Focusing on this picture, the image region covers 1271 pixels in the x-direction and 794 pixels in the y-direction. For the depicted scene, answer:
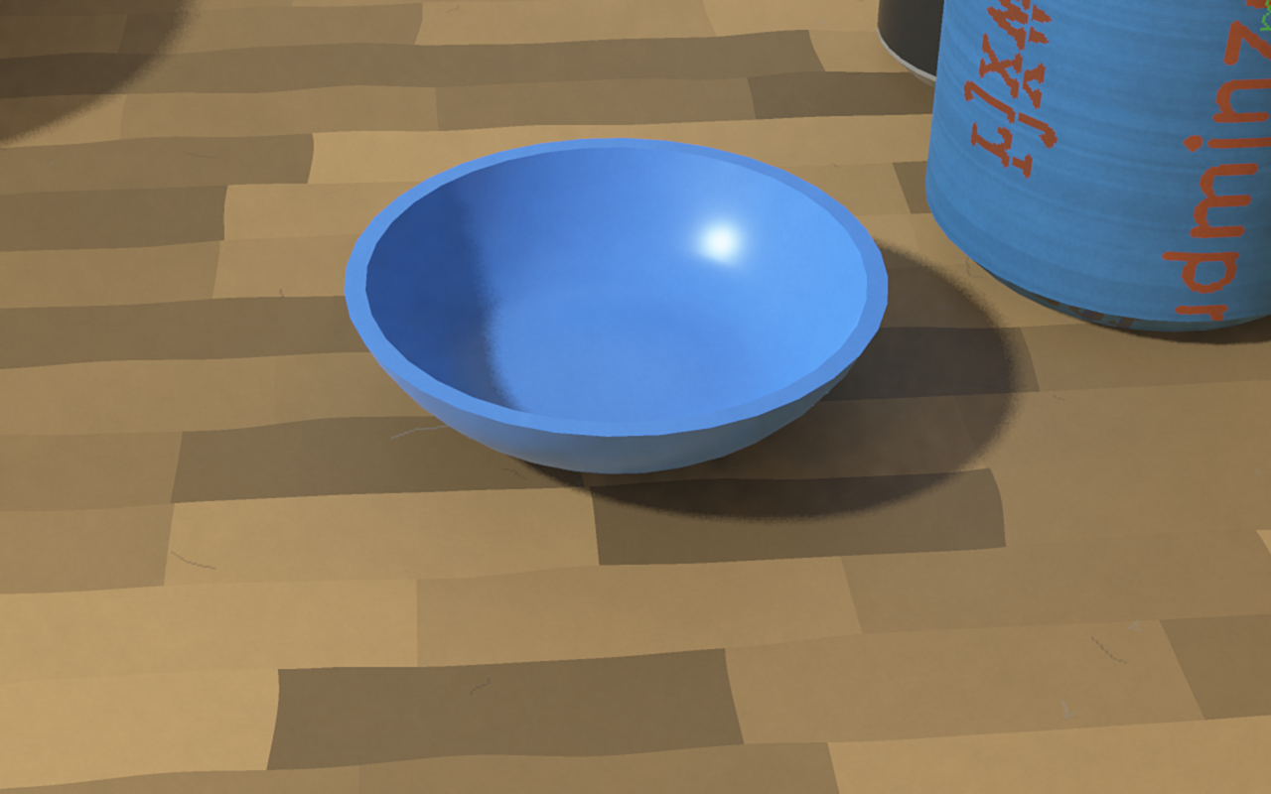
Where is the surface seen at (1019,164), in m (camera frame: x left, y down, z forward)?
(-0.058, -0.035, 0.316)

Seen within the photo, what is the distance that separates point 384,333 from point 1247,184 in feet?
0.42

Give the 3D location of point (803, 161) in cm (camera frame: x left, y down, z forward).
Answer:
(-3.0, -4.2, 37.0)

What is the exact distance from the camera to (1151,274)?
0.32 m

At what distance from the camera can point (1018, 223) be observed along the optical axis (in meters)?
0.32

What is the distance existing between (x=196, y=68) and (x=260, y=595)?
0.15m

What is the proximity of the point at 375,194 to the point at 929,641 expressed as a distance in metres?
0.14

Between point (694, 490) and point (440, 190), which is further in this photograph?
point (440, 190)

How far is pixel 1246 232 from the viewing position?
1.020 feet

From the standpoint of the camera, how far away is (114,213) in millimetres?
353

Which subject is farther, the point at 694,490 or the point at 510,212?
the point at 510,212

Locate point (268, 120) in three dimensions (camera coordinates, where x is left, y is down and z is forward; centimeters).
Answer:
(6.6, -5.0, 38.0)

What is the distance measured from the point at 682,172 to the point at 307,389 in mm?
68

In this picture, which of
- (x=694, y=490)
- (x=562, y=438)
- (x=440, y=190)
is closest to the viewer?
(x=562, y=438)

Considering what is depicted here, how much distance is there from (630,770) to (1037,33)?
125mm

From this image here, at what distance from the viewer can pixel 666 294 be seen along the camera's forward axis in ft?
1.07

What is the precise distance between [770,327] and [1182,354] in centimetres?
6.4

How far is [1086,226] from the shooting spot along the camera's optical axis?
0.31 metres

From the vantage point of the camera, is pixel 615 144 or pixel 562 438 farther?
pixel 615 144

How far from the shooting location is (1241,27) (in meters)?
0.29

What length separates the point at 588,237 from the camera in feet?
1.09

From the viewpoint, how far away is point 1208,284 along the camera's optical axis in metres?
0.32

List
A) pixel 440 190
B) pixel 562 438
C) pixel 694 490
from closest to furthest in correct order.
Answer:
pixel 562 438
pixel 694 490
pixel 440 190
